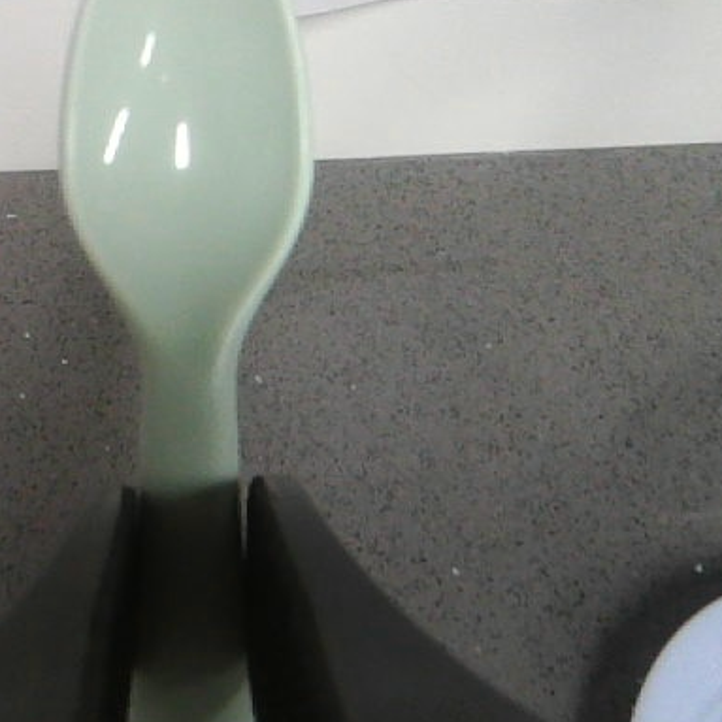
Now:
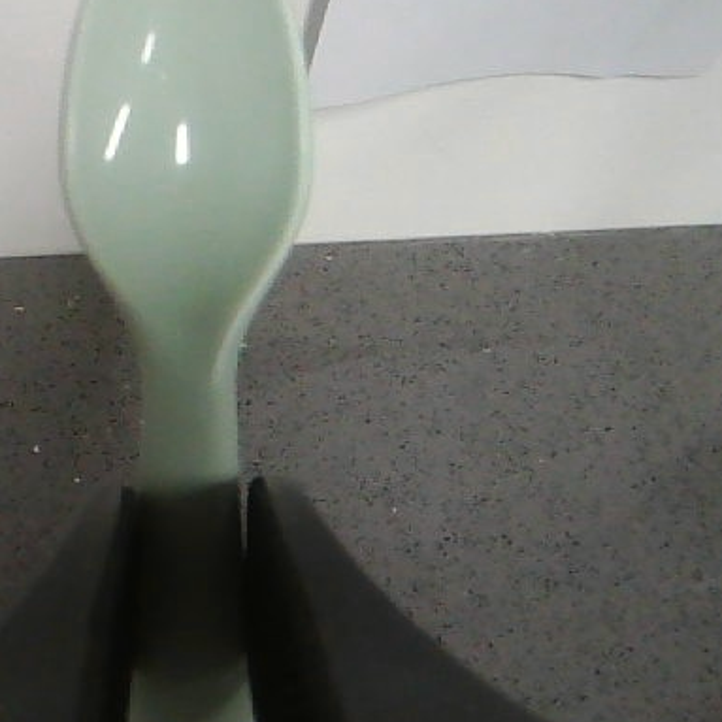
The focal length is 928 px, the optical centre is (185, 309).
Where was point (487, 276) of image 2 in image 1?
[444, 189]
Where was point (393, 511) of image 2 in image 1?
[351, 388]
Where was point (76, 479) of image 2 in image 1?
[63, 360]
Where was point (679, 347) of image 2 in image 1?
[620, 250]
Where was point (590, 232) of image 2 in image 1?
[542, 152]
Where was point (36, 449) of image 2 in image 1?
[27, 336]
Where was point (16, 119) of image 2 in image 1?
[6, 32]
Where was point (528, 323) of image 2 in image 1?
[481, 229]
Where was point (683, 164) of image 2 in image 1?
[625, 84]
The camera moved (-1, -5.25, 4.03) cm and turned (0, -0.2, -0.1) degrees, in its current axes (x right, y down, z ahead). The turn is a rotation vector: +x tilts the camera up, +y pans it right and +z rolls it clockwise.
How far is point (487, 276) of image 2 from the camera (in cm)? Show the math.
Same point in image 1: (444, 189)
Lens distortion: small
Without the rotation = (444, 189) rotated by (0, 0.2, 0.1) degrees = (448, 189)
Parallax in y = 189 - 276 = -87 px
Pixels from centre = 189 - 309 = -120 px
Depth = (focal length * move down - pixels from centre * move ahead) / parallax = (928 * (-5.25) - (-120) * 4.03) / (-87) = (-4872 - (-483.6)) / (-87) = -4388.4 / (-87) = 50.4 cm
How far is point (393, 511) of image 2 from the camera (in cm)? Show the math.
Same point in image 1: (351, 388)
Lens distortion: small
Without the rotation = (351, 388) rotated by (0, 0.2, 0.1) degrees = (354, 388)
Parallax in y = 388 - 511 = -123 px
Pixels from centre = 388 - 309 = 79 px
Depth = (focal length * move down - pixels from centre * move ahead) / parallax = (928 * (-5.25) - 79 * 4.03) / (-123) = (-4872 - 318.37) / (-123) = -5190.37 / (-123) = 42.2 cm
